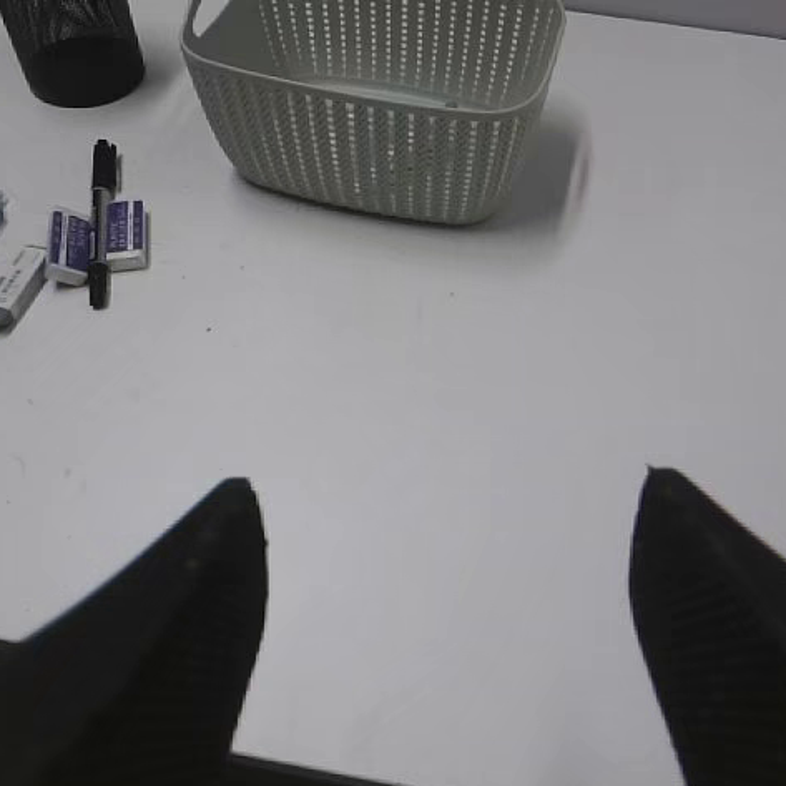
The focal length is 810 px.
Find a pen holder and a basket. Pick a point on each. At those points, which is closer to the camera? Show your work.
Pen holder: at (77, 45), depth ≈ 51.9 cm
Basket: at (376, 107), depth ≈ 41.9 cm
Comparison: 41.9 < 51.9
Answer: basket
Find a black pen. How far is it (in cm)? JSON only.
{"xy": [105, 157], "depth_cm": 50.4}
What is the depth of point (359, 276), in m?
0.461
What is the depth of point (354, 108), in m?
0.422
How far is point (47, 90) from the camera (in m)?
0.541
